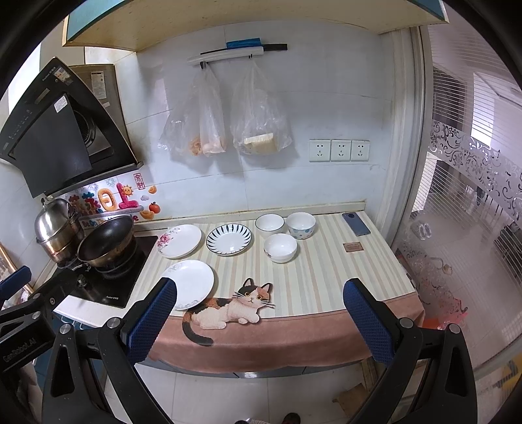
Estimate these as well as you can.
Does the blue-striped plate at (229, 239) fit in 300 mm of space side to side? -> yes
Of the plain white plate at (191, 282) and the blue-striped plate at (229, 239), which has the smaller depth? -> the plain white plate
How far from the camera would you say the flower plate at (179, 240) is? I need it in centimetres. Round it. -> 82 cm
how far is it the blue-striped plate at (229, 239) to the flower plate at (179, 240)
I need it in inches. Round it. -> 9 in
